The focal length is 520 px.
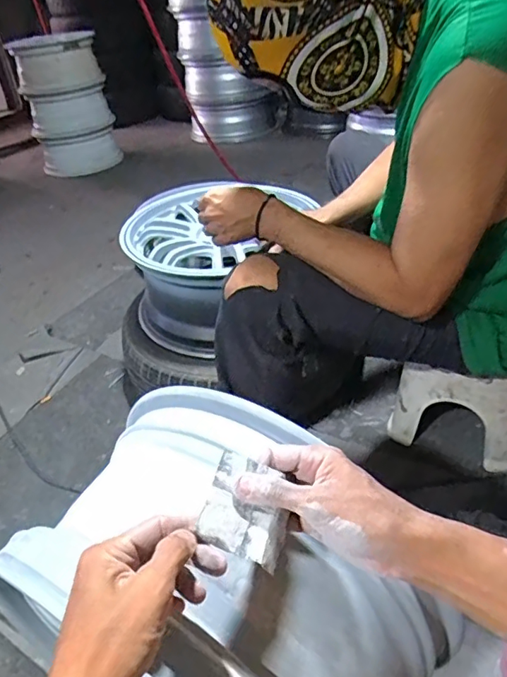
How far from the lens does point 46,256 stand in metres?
1.792

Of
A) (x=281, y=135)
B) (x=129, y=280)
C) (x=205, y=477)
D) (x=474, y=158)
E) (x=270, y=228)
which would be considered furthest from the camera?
(x=281, y=135)

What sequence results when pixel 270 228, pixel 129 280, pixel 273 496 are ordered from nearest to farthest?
pixel 273 496 < pixel 270 228 < pixel 129 280

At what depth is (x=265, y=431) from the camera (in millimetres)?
490

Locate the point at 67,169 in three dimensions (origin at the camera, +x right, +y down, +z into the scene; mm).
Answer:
(-876, -796, 2455)

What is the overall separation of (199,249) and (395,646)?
73.0 cm

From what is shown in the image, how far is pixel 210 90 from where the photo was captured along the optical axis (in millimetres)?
2316

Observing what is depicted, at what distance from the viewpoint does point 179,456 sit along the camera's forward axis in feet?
1.635

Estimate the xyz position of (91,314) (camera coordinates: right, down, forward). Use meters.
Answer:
(-0.471, -0.071, 1.515)

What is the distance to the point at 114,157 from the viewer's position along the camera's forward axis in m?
2.417

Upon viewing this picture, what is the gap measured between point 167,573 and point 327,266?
467 mm

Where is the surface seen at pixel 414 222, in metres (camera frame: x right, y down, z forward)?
(0.187, -0.134, 0.606)

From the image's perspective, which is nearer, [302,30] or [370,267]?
[302,30]

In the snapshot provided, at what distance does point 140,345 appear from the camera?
1.081m

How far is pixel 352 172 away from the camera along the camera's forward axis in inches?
41.68

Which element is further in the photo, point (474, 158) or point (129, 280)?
point (129, 280)

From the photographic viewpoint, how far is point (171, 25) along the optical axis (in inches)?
93.04

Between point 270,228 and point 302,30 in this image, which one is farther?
point 270,228

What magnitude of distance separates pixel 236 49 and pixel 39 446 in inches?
34.02

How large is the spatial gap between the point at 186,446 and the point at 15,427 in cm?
80.6

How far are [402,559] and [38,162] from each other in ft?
9.073

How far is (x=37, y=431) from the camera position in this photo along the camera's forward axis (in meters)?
1.136

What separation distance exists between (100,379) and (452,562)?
1.040 meters
